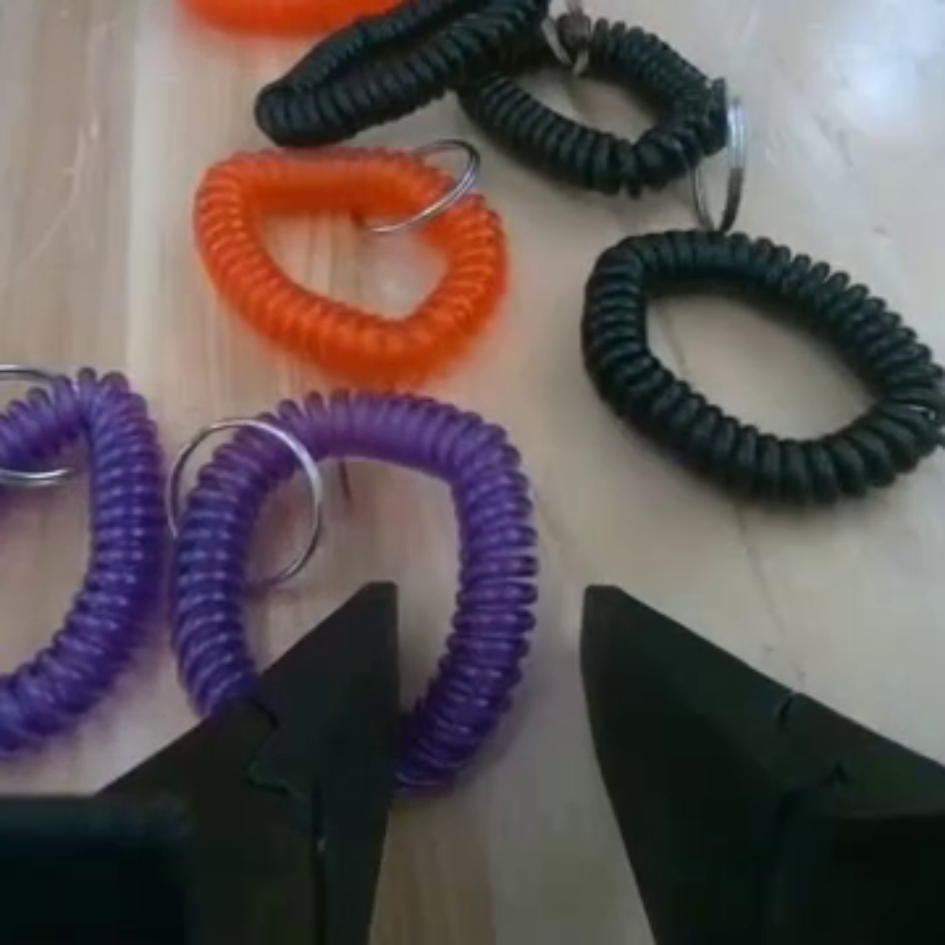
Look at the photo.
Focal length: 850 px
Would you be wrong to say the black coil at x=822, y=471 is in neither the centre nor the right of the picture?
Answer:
Yes
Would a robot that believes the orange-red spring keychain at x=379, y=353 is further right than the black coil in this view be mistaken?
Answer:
Yes
